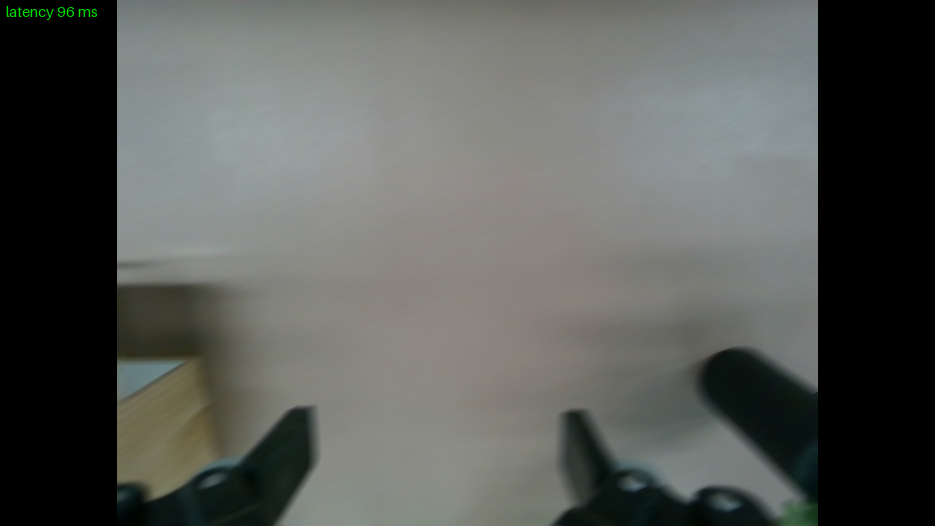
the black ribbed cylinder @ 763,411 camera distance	18 in
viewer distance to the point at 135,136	21 in
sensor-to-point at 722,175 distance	21 in
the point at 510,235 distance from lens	22 in
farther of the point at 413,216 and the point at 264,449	the point at 413,216
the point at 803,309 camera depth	22 in
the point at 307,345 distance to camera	23 in
